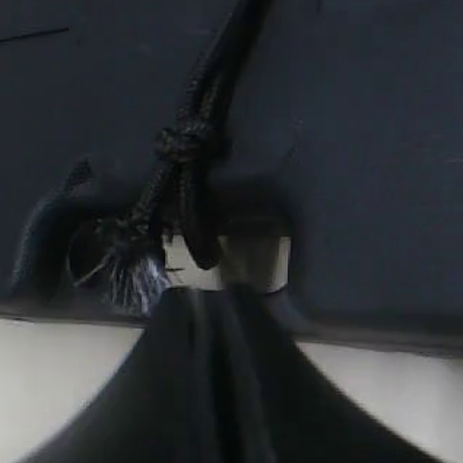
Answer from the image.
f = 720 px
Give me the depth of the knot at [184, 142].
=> 22.6 cm
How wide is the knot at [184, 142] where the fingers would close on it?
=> 1.3 cm
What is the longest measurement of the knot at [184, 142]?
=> 1.9 cm
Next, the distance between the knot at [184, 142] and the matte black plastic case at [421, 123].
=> 7.1 cm
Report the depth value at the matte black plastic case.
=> 20.4 cm
